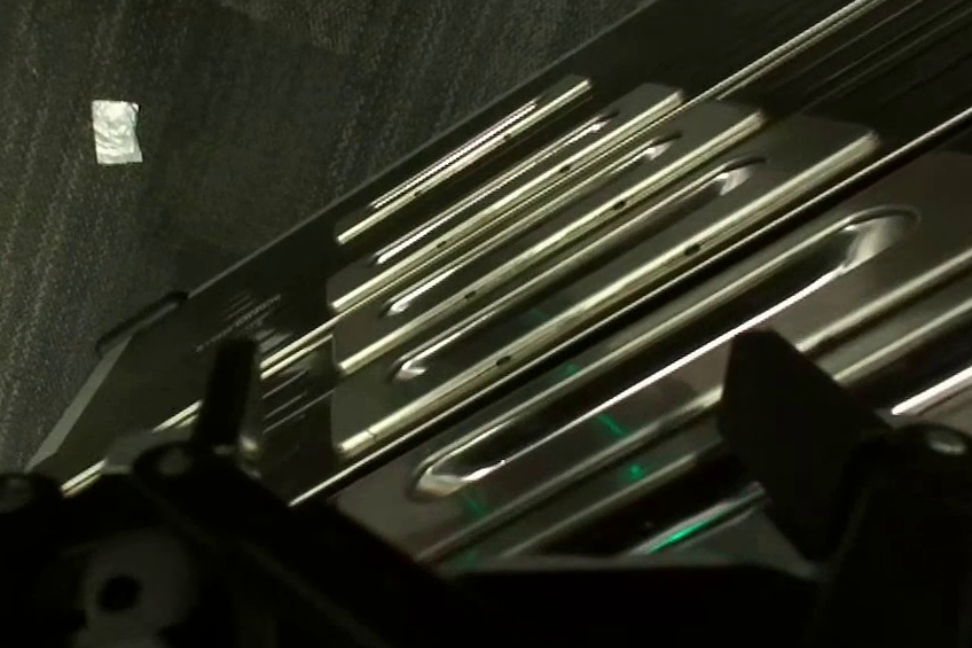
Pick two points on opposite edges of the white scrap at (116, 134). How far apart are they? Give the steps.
Physical size ~ 7.0 cm
Opposite edges: (114, 100), (118, 164)
Size in pixels = sqrt((118 - 114)**2 + (164 - 100)**2) = 64 px
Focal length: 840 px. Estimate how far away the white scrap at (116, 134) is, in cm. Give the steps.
Depth = focal length * physical size / size in pixels = 840 * 7.0 / 64 = 91.9 cm
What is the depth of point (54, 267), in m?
0.984
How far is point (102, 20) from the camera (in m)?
0.911
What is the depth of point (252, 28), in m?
0.914
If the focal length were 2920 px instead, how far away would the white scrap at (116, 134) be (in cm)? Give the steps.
Depth = focal length * physical size / size in pixels = 2920 * 7.0 / 64 = 319.4 cm
